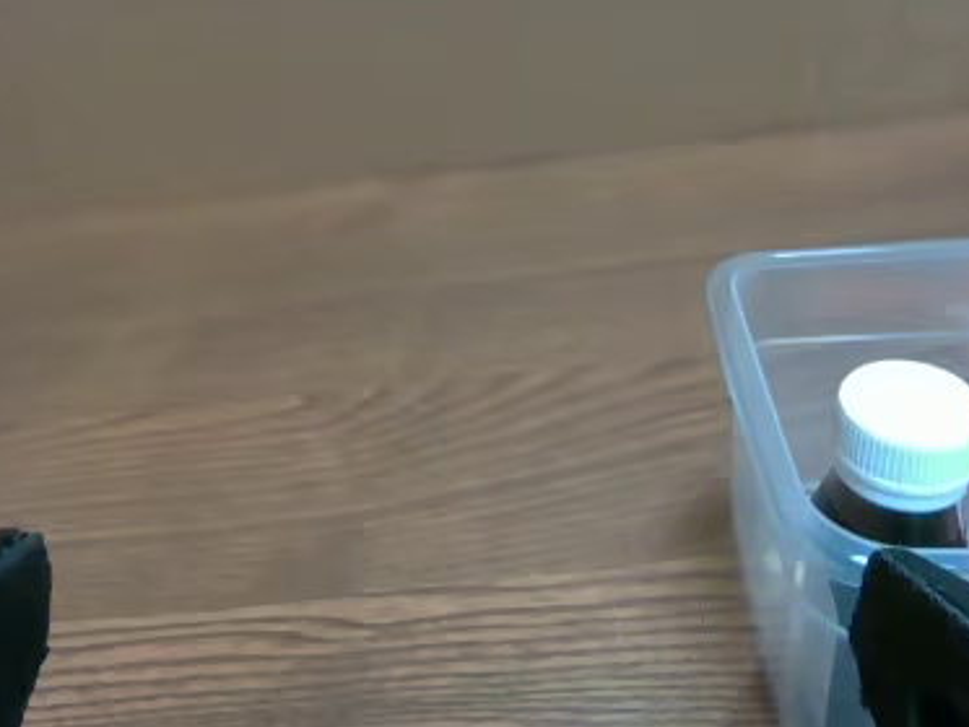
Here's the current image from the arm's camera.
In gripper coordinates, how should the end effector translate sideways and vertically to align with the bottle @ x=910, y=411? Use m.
right: 0.101 m, down: 0.033 m
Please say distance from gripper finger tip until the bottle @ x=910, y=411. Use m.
0.134 m
